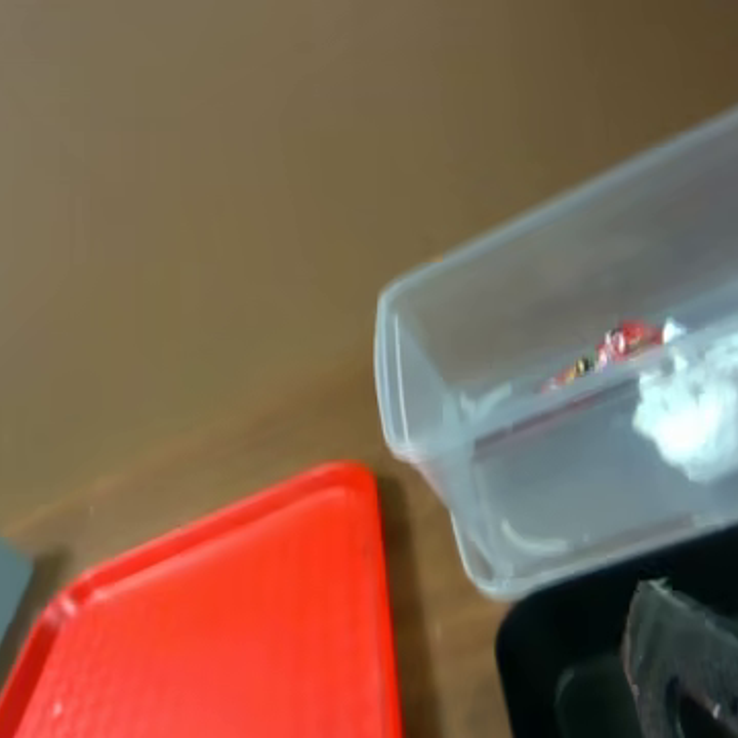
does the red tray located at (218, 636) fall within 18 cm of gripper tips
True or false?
false
